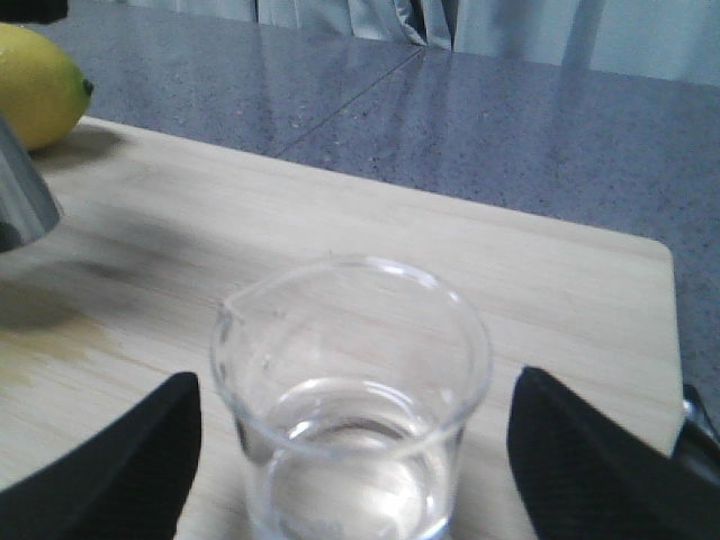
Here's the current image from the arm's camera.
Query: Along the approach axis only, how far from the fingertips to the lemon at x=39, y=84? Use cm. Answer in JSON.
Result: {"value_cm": 17.5}
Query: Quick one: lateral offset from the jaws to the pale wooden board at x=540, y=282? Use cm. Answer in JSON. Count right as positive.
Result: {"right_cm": 6.7}
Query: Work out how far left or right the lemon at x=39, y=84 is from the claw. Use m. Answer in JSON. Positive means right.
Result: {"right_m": -0.150}
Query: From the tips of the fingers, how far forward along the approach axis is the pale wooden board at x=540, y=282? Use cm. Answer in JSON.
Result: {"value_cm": 9.1}
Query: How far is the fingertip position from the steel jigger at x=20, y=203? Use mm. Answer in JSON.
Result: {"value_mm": 126}
